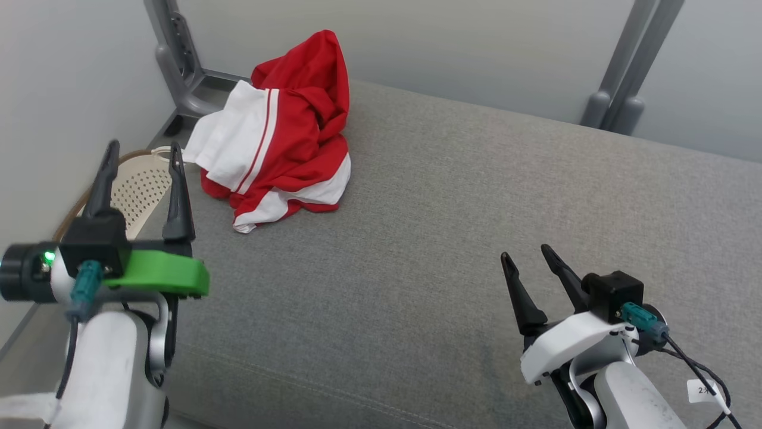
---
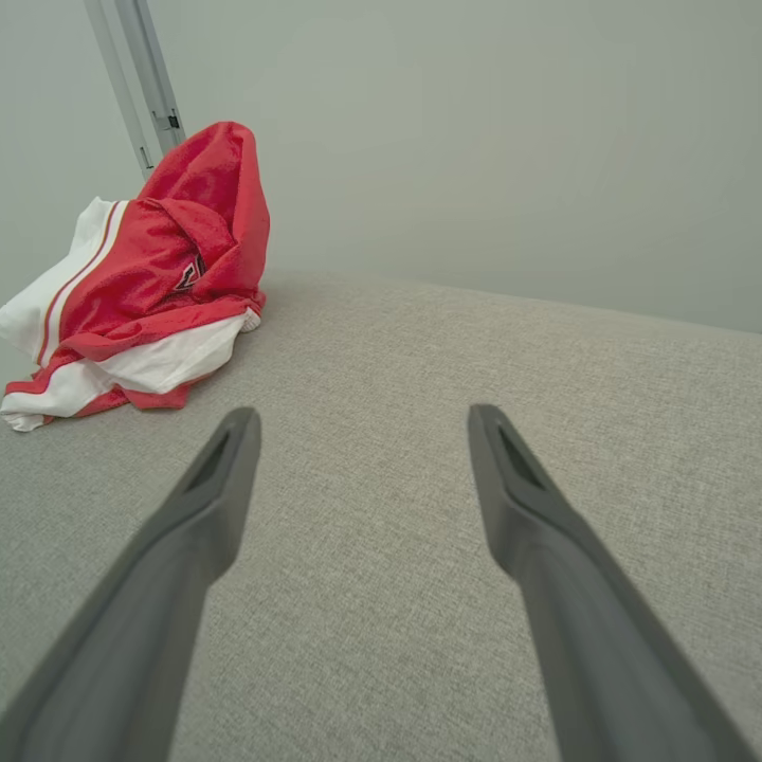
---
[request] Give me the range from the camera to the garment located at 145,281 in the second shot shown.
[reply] 0.386m
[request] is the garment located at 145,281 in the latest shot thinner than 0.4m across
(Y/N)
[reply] Y
